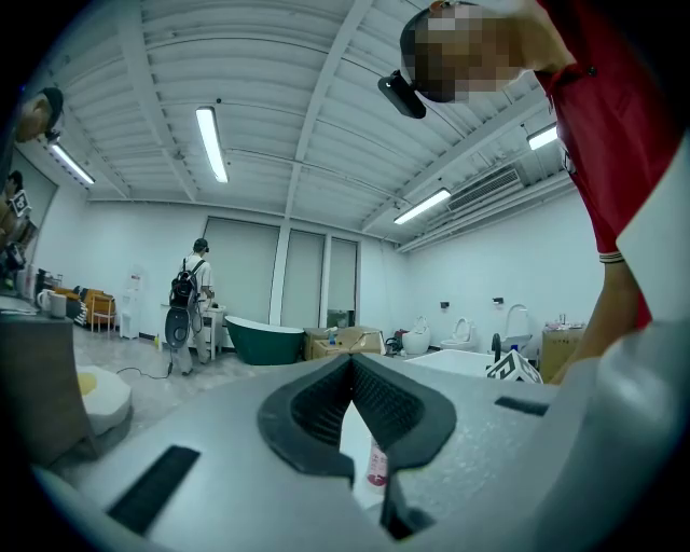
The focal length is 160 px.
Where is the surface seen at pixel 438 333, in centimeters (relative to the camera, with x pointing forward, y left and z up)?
(341.1, -215.9, -137.6)

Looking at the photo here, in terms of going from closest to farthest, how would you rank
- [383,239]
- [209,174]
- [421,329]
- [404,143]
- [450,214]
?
[404,143] → [209,174] → [450,214] → [421,329] → [383,239]

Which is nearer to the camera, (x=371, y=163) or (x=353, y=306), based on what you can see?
(x=371, y=163)

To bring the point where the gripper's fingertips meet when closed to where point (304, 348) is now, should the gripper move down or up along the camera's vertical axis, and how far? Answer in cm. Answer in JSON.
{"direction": "down", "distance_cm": 124.1}

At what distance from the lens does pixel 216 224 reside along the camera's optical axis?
9.567ft

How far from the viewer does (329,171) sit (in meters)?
2.015

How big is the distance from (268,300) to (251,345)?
1.145 meters

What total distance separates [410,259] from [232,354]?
16.022 ft

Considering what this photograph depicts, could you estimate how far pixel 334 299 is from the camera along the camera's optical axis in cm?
369.4

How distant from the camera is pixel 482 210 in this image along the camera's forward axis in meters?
2.304

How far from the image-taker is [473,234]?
2.860 meters

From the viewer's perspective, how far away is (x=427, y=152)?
70.62 inches

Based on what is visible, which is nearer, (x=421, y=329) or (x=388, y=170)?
(x=388, y=170)

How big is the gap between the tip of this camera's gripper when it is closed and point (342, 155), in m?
2.585

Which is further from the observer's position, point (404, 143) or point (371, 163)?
point (371, 163)

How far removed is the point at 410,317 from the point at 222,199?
212.69 inches

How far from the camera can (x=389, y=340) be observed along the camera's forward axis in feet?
12.538

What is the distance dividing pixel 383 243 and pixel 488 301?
9.572 ft

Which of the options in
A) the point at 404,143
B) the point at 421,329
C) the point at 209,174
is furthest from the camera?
the point at 421,329

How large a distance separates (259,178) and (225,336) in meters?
2.959

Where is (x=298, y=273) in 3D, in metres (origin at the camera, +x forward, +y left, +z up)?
(3.462, 1.051, 0.043)

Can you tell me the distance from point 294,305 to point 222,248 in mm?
1975

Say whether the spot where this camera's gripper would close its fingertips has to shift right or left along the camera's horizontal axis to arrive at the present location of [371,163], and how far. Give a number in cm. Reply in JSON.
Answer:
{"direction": "right", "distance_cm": 36.2}

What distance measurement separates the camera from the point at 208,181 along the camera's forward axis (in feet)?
7.401

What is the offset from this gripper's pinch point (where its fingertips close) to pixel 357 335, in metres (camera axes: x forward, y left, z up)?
(1.973, -0.139, -0.754)

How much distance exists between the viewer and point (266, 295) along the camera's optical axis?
3.152 meters

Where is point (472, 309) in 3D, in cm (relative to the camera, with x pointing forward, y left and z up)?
(274.9, -253.2, -69.7)
